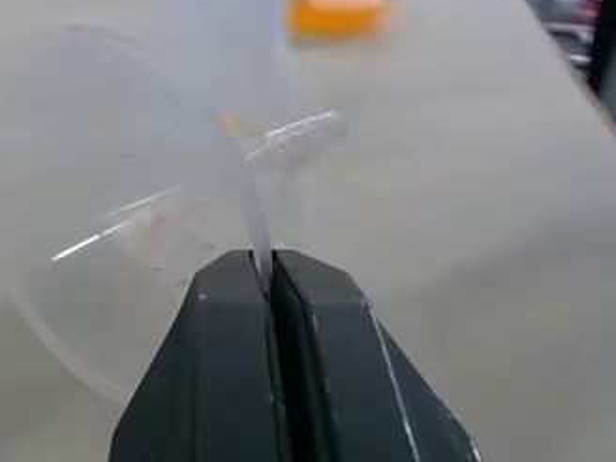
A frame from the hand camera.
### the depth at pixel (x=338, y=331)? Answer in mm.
I'd estimate 73 mm.

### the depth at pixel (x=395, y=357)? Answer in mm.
I'd estimate 73 mm.

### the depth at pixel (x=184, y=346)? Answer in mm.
I'd estimate 70 mm.

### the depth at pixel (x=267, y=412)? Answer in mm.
I'd estimate 63 mm.

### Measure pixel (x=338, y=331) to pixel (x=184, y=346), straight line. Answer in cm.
1.5 cm or so.

